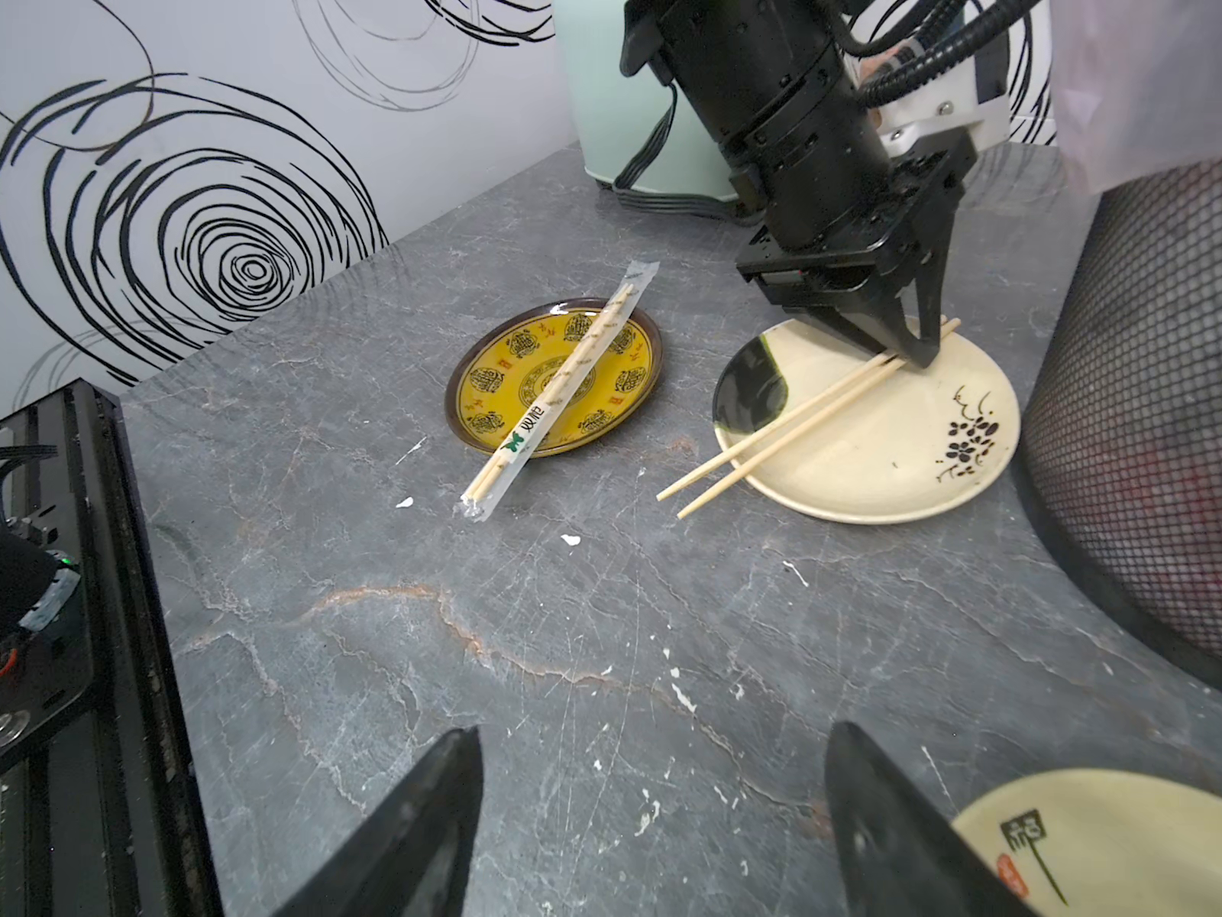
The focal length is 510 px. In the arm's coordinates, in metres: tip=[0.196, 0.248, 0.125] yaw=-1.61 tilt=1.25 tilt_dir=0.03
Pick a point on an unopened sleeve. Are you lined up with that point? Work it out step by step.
Unopened sleeve: at (559, 395)
Where the gripper would land if lowered vertically: (721, 864)
Offset right in the image ≈ -0.078 m
Offset up in the image ≈ 0.216 m
Image right, in the arm's axes = (cos(yaw), sin(yaw)) = (cos(-1.61), sin(-1.61)) = (-0.039, -0.999)
Image up, in the arm's axes = (-sin(yaw), cos(yaw)) = (0.999, -0.039)
Move = offset right · image right + offset up · image up = -0.078 · (-0.039, -0.999) + 0.216 · (0.999, -0.039) = (0.219, 0.069) m
Goal = tip + move = (0.196, 0.248) + (0.219, 0.069) = (0.415, 0.317) m
Distance to move = √(0.219² + 0.069²) = 0.230 m
Lined up (within 0.02 m)? 0.230 ≥ 0.02, so no
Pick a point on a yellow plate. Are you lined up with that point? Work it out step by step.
Yellow plate: at (480, 380)
Where the gripper would land if lowered vertically: (721, 864)
Offset right in the image ≈ -0.148 m
Offset up in the image ≈ 0.263 m
Image right, in the arm's axes = (cos(yaw), sin(yaw)) = (cos(-1.61), sin(-1.61)) = (-0.039, -0.999)
Image up, in the arm's axes = (-sin(yaw), cos(yaw)) = (0.999, -0.039)
Move = offset right · image right + offset up · image up = -0.148 · (-0.039, -0.999) + 0.263 · (0.999, -0.039) = (0.269, 0.138) m
Goal = tip + move = (0.196, 0.248) + (0.269, 0.138) = (0.465, 0.386) m
Distance to move = √(0.269² + 0.138²) = 0.302 m
Lined up (within 0.02 m)? 0.302 ≥ 0.02, so no
